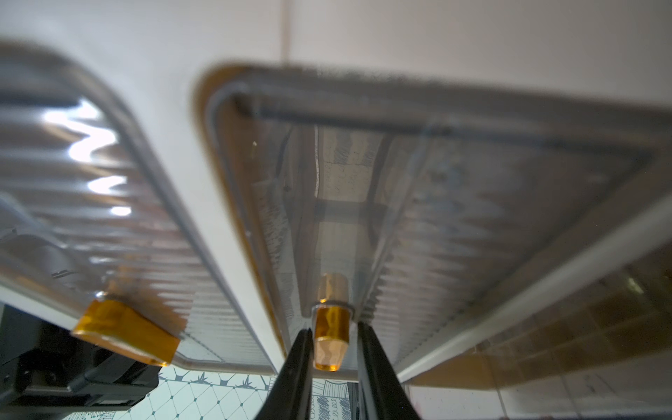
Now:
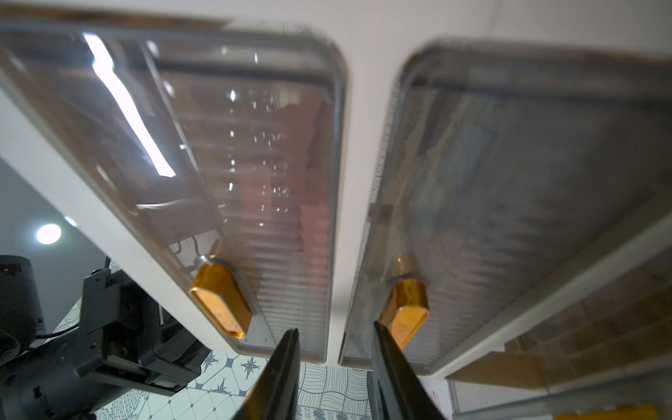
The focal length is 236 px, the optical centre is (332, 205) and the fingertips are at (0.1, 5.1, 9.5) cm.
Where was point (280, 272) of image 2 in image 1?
[189, 301]
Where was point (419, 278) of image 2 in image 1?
[343, 304]
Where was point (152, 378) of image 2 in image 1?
[93, 399]
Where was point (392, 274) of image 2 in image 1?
[316, 298]
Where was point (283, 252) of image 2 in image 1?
[181, 283]
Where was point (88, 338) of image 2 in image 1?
[2, 369]
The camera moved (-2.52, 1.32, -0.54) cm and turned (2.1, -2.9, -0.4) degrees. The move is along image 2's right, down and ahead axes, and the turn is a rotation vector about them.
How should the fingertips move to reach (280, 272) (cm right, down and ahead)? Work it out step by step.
In image 1: (189, 301)
Lens distortion: small
With the camera's turn undone = (189, 301) rotated by (-2.1, 2.9, 0.4) degrees = (202, 307)
Parallax in x = 202 - 280 = -78 px
Pixels from centre = 202 - 332 = -130 px
Depth = (focal length * move right - pixels from centre * move ahead) / parallax = (236 * (-2.52) - (-130) * (-0.54)) / (-78) = (-594.72 - 70.2) / (-78) = -664.92 / (-78) = 8.5 cm
Right of the camera = (x - centre x) * depth / focal length = (280 - 332) * 8.5 / 236 = -1.9 cm
Down from the camera = (y - centre y) * depth / focal length = (272 - 205) * 8.5 / 236 = 2.4 cm
Offset = (right, down, depth) - fingertips = (-1.9, 2.4, 8.5) - (0.1, 5.1, 9.5) = (-2.0, -2.7, -1.0) cm
Is that point where the fingertips would close? no
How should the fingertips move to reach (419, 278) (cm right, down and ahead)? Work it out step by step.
In image 1: (343, 304)
Lens distortion: small
With the camera's turn undone = (343, 304) rotated by (-2.1, 2.9, 0.4) degrees = (355, 315)
Parallax in x = 355 - 419 = -64 px
Pixels from centre = 355 - 332 = 23 px
Depth = (focal length * move right - pixels from centre * move ahead) / parallax = (236 * (-2.52) - 23 * (-0.54)) / (-64) = (-594.72 - (-12.42)) / (-64) = -582.3 / (-64) = 9.1 cm
Right of the camera ≈ 3.4 cm
Down from the camera ≈ 2.6 cm
Offset = (right, down, depth) - fingertips = (3.4, 2.6, 9.1) - (0.1, 5.1, 9.5) = (3.3, -2.5, -0.4) cm
Is that point where the fingertips would close? no
